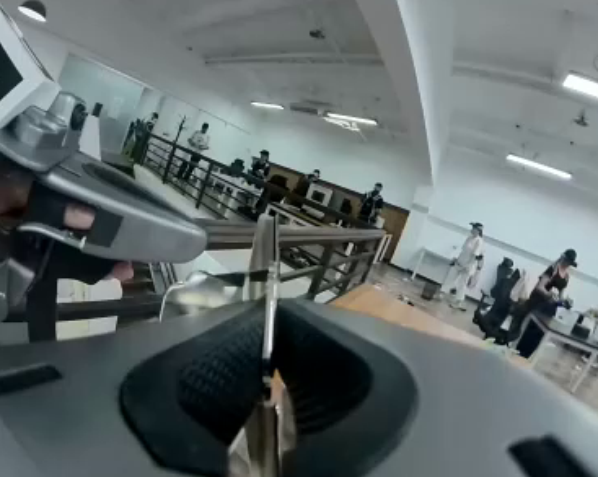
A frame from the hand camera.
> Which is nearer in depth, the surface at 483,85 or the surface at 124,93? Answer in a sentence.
I'd say the surface at 483,85.
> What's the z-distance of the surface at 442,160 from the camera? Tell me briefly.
Roughly 4.92m from the viewpoint.
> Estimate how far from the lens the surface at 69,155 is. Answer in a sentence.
I'd say 0.11m.
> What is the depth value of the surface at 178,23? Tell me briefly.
Roughly 3.57m.
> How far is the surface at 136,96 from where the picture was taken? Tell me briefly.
4.73m, roughly.
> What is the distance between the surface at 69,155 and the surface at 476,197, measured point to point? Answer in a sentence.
I get 5.99m.
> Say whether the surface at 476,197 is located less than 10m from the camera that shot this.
Yes
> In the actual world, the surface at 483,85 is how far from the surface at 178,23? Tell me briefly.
roughly 5.96m
